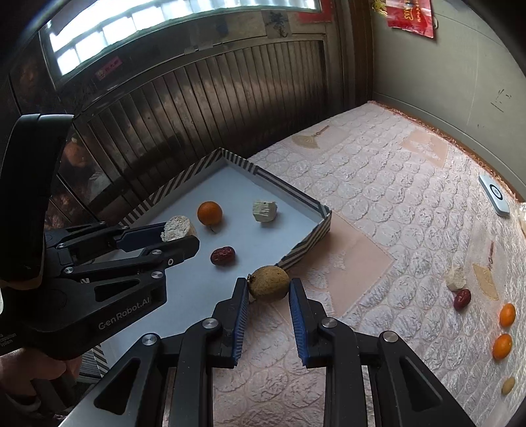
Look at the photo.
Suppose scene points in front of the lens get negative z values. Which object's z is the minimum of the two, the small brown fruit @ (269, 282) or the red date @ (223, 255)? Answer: the red date
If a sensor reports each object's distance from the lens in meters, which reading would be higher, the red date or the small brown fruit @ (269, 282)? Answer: the red date
